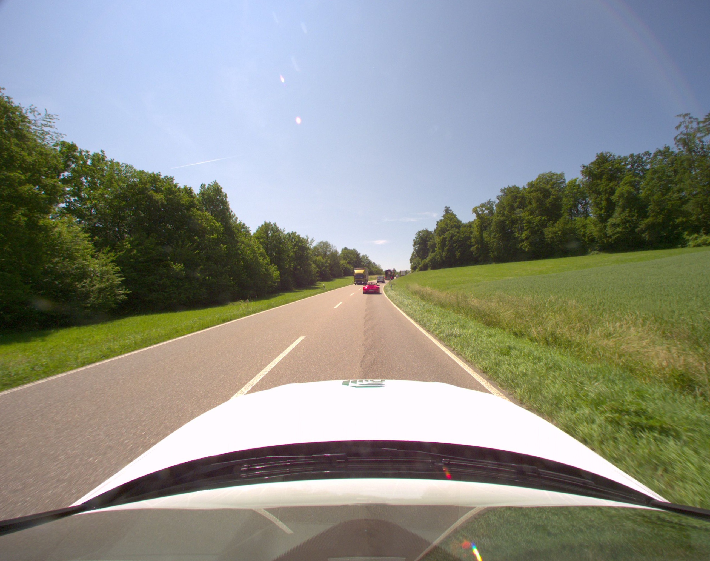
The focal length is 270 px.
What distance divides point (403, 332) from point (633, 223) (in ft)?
339

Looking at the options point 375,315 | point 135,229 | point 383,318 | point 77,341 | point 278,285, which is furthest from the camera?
point 278,285

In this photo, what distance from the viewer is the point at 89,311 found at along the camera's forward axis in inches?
823

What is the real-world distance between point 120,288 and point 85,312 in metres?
7.40

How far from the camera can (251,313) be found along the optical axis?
1295cm

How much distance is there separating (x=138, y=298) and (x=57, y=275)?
529 inches

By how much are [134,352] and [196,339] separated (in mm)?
1356

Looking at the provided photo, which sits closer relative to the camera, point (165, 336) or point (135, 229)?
point (165, 336)

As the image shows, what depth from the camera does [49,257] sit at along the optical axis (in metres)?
22.4

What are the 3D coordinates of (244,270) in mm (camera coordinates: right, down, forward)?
(-19523, -1450, 44958)

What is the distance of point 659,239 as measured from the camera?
70.7 metres

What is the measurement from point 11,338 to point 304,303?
1717cm

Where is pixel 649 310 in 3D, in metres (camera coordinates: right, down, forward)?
(12.27, 1.33, 11.26)

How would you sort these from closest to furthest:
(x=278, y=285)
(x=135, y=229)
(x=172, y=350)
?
(x=172, y=350) → (x=135, y=229) → (x=278, y=285)

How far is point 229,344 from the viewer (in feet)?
21.7

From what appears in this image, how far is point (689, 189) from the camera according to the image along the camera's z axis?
66908 millimetres

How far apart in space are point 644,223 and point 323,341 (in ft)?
334

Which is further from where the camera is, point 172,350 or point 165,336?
point 165,336

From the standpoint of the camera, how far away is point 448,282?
50491 mm

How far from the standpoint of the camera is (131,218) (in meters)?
34.0

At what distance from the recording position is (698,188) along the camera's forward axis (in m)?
66.2

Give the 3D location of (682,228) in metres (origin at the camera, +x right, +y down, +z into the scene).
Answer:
(82.03, -12.56, 67.49)

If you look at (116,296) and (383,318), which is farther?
(116,296)
